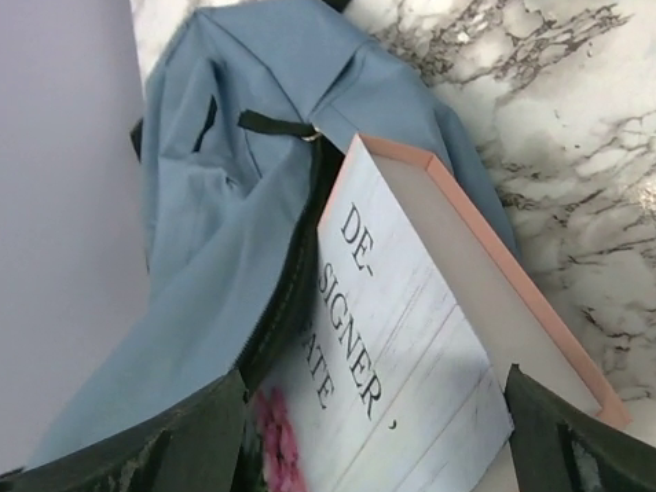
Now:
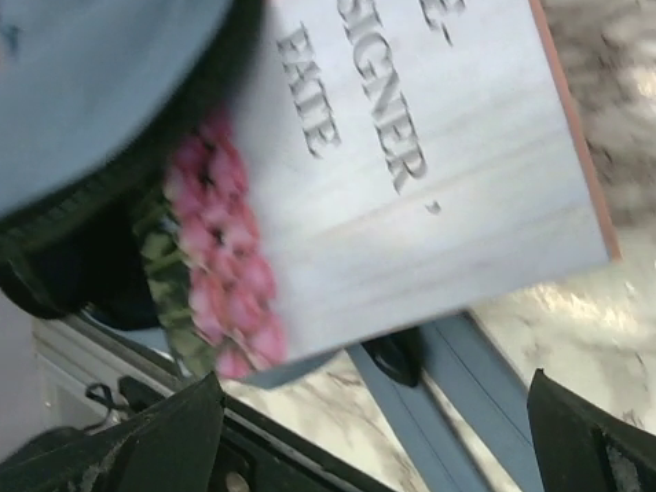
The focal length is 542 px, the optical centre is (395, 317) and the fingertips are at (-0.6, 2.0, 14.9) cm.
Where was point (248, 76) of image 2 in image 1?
[288, 361]
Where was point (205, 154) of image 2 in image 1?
[277, 434]
